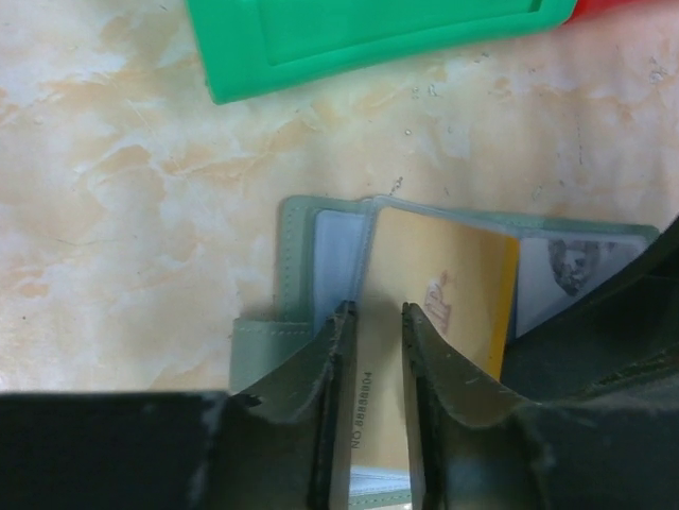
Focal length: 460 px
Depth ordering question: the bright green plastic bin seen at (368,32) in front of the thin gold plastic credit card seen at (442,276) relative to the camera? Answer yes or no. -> Yes
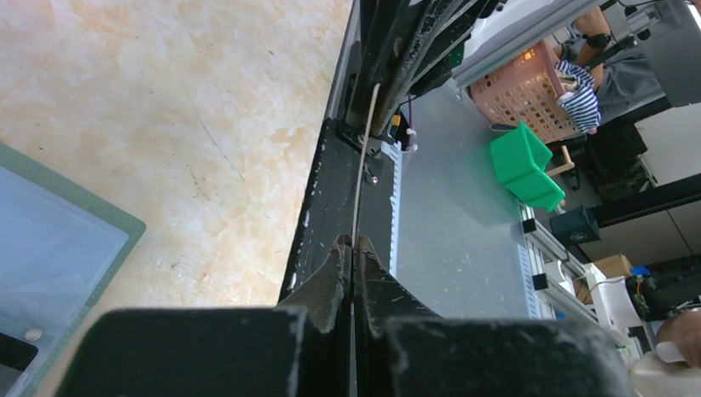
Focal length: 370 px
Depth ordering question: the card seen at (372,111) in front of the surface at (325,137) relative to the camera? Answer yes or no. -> Yes
